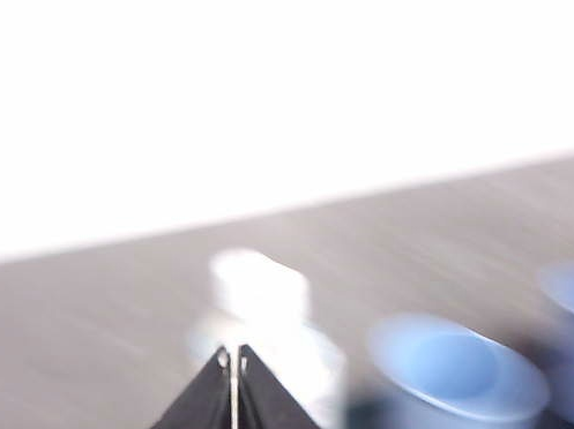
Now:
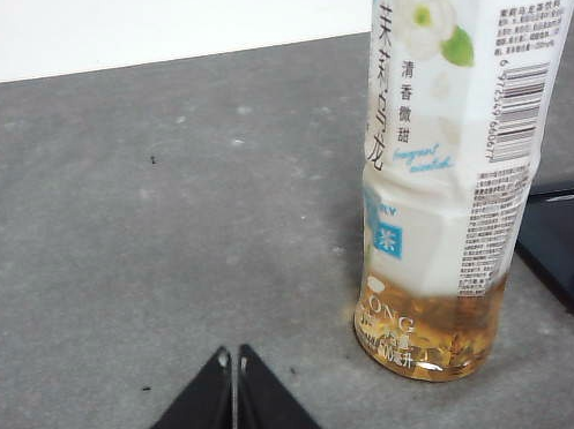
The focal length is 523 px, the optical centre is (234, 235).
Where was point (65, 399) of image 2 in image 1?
out of view
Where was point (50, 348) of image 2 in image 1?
out of view
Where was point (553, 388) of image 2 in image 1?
out of view
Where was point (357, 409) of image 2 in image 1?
out of view
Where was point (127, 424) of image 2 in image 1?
out of view
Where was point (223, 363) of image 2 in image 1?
on the gripper
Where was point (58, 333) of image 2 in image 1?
out of view
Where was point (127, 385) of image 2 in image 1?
out of view
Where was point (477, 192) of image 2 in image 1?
out of view
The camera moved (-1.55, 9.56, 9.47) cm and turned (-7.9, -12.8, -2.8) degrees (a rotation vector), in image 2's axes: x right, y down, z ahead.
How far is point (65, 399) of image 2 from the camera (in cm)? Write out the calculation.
Same point in image 1: out of view, so can't triangulate
Depth by eye ≈ 26.3 cm
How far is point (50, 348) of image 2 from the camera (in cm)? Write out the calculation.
Same point in image 1: out of view, so can't triangulate
Depth by eye ≈ 29.1 cm
